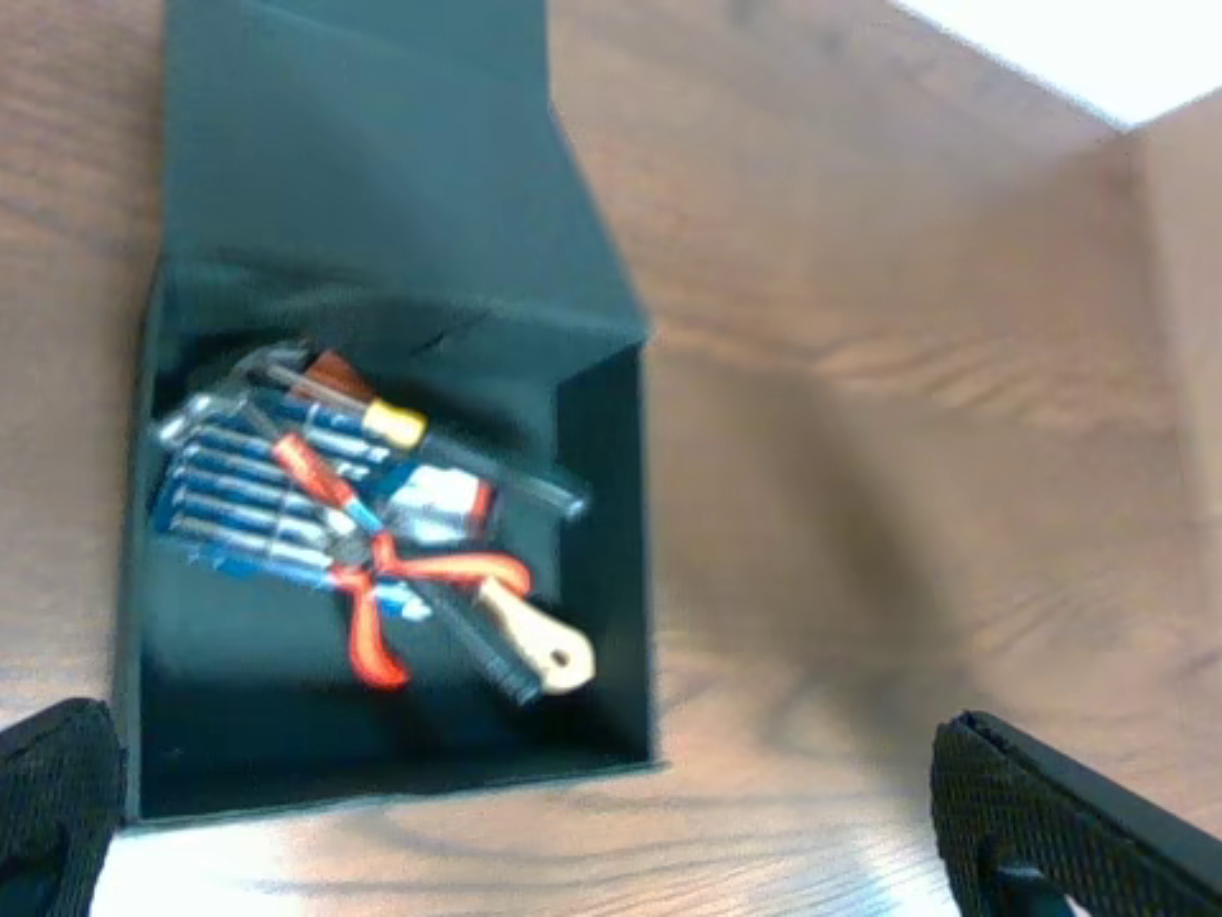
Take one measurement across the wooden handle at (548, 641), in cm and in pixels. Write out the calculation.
Actual size ~ 4.9 cm
Endpoints: (514, 594), (580, 684)
Size in the image = sqrt((580 - 514)**2 + (684 - 594)**2) = 112 px
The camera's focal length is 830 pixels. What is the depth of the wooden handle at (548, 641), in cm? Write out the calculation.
Distance = focal length * actual size / size in the image = 830 * 4.9 / 112 = 36.3 cm
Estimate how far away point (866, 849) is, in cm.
47.9
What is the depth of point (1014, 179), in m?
0.704
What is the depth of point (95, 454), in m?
0.318
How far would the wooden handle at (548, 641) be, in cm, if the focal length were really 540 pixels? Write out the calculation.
Distance = focal length * actual size / size in the image = 540 * 4.9 / 112 = 23.6 cm
